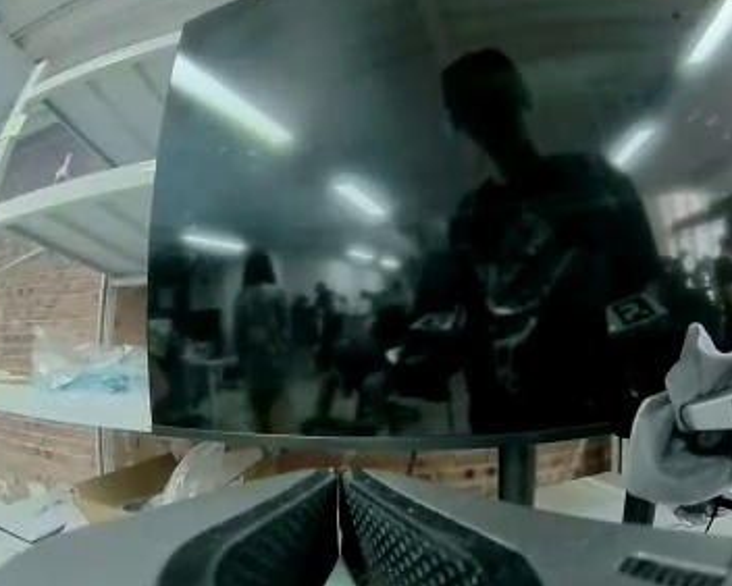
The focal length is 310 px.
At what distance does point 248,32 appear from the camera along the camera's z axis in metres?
0.414

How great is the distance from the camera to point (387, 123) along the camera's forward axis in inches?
13.88

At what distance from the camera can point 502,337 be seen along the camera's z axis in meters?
0.302

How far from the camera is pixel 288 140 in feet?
1.214

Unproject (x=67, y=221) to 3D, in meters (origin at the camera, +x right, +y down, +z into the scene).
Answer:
(-0.724, -0.193, 0.574)

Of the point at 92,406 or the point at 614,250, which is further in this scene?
the point at 92,406

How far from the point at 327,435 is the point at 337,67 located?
0.461 metres

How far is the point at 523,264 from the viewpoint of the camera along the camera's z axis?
1.015ft

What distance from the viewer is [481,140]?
1.100ft

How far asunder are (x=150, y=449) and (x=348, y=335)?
46.84 inches

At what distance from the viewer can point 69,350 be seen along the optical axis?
43.3 cm

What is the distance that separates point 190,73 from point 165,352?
45.1 cm

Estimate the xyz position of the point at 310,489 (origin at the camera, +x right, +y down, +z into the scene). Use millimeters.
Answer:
(-17, 63, 89)

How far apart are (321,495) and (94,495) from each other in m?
0.692

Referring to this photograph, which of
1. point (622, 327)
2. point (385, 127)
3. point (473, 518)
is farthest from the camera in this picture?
point (385, 127)

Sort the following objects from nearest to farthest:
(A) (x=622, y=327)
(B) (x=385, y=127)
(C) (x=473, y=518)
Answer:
(C) (x=473, y=518), (A) (x=622, y=327), (B) (x=385, y=127)

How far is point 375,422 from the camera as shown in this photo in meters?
0.307

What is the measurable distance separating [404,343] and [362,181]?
0.186 m

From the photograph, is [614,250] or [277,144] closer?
[614,250]

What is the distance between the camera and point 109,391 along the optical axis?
16.10 inches

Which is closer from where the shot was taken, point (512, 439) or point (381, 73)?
point (512, 439)

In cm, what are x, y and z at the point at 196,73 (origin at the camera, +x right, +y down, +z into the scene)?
(-26.7, -36.5, 41.7)

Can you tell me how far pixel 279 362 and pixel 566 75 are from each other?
50.1cm
